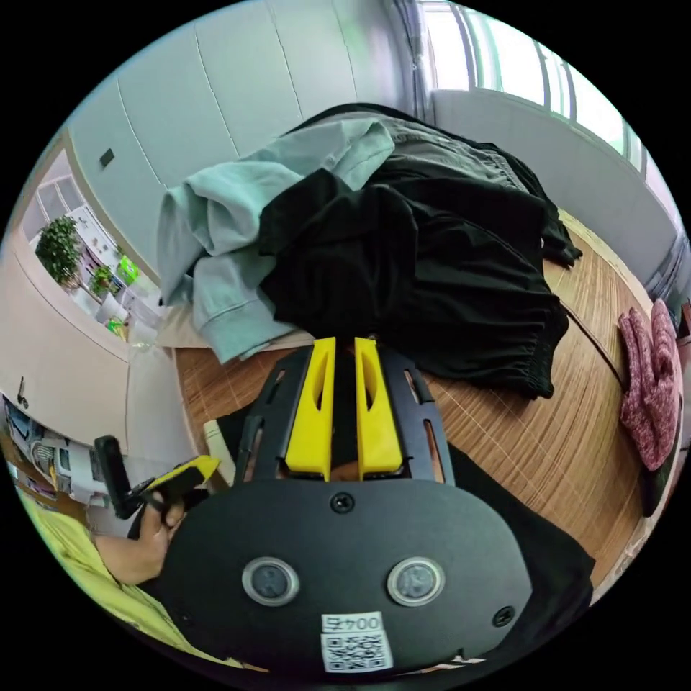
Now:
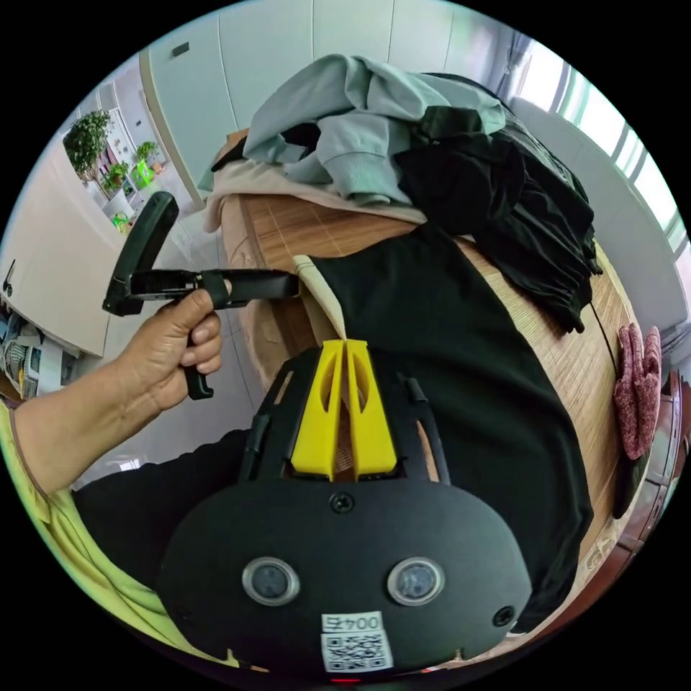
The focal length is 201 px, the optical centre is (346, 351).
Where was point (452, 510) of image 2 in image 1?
on the gripper
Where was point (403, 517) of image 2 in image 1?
on the gripper
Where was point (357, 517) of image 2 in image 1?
on the gripper
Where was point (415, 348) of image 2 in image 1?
hidden
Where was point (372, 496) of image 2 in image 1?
on the gripper
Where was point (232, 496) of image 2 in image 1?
on the gripper
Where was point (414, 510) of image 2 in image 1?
on the gripper
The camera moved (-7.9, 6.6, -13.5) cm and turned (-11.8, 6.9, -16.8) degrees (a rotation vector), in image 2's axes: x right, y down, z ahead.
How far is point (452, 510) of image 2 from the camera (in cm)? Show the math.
Same point in image 1: it moves with the camera, so can't triangulate
Depth ≈ 4.1 cm
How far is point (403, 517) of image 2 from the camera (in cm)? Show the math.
Same point in image 1: it moves with the camera, so can't triangulate
Depth ≈ 4.1 cm
